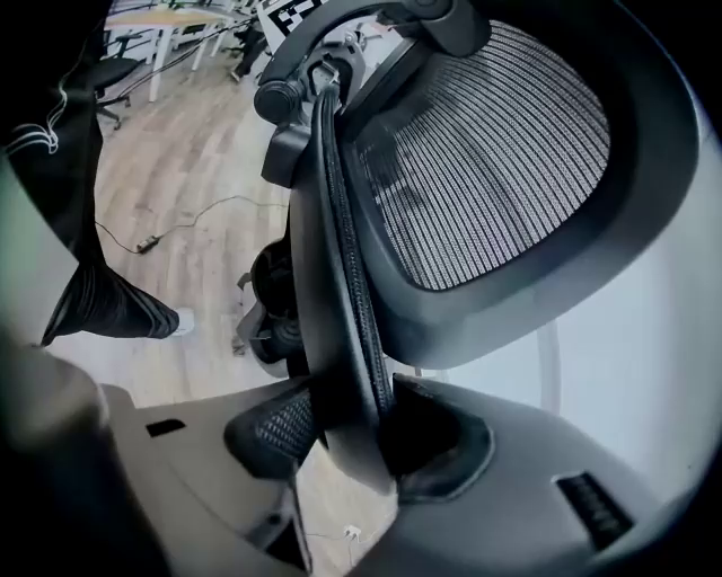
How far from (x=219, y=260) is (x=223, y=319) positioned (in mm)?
344

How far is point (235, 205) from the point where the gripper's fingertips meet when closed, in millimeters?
1346

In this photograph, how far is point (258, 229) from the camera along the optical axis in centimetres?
103.4

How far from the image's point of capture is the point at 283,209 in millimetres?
1209

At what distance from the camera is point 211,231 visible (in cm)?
81.1

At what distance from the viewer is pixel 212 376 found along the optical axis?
647mm

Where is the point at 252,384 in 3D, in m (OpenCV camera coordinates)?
(-0.602, 0.529, 0.774)

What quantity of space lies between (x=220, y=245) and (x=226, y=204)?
1.031ft

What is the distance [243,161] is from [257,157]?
163mm

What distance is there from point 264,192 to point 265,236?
40.3 cm

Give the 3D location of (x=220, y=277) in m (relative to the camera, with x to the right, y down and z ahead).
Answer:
(-0.801, -0.066, 0.809)

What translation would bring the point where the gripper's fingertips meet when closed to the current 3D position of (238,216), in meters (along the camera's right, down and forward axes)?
(-0.812, -0.538, 0.839)

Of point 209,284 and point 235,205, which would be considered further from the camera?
point 235,205

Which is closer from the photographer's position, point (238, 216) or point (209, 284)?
point (209, 284)

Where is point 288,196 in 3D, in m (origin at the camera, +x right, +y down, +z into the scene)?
(-0.615, -0.784, 1.271)

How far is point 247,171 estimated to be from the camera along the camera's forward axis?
1.041m

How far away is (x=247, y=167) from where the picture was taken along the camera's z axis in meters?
1.045

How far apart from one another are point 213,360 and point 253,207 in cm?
101.2

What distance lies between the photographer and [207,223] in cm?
79.7

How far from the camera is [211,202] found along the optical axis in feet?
2.725

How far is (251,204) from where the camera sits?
1021 mm

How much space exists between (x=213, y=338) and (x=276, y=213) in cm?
96.1
